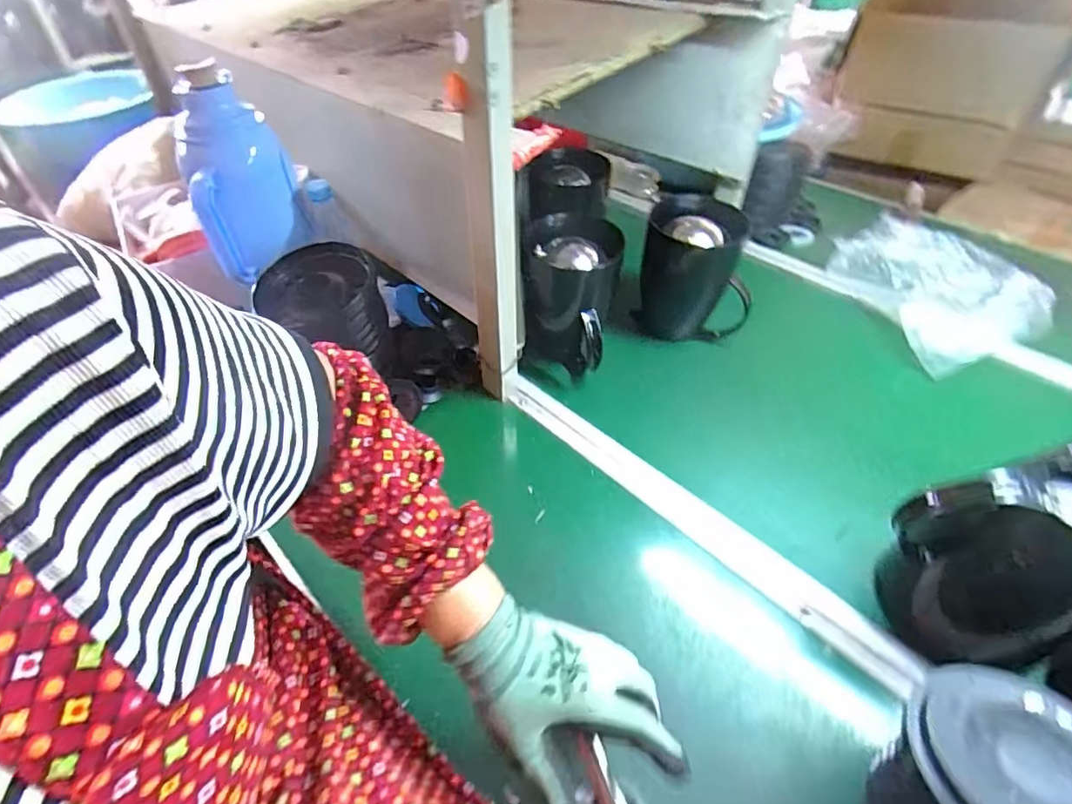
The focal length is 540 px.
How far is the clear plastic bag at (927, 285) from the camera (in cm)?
80.3
